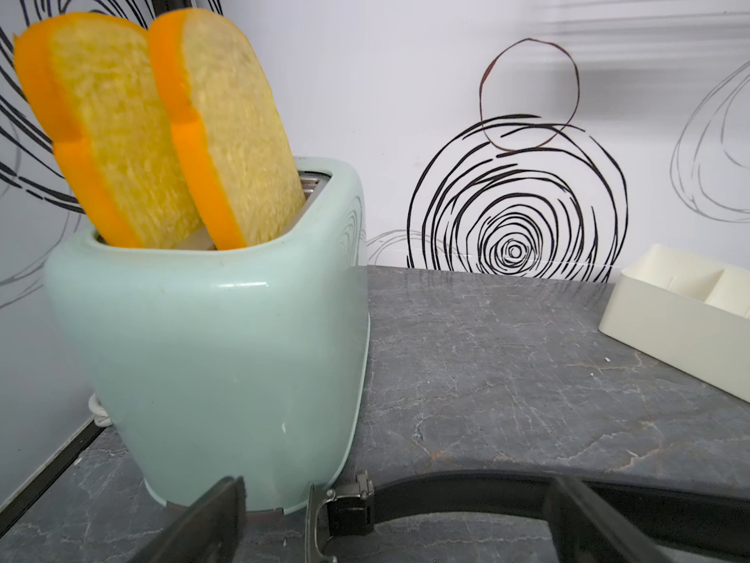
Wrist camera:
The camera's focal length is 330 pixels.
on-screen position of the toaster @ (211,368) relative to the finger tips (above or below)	Above.
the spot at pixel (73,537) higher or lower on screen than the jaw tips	Lower.
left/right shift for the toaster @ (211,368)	Left: 3.2 inches.
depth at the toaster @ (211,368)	5.8 inches.
